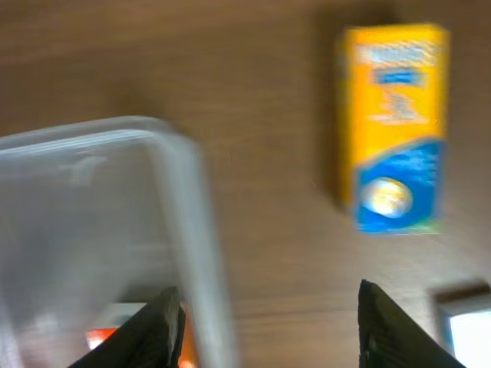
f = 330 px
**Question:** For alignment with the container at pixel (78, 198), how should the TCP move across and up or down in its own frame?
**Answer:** It's 15.8 centimeters to the left and 6.3 centimeters down.

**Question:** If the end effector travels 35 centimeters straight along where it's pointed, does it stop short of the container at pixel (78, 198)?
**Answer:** Nope

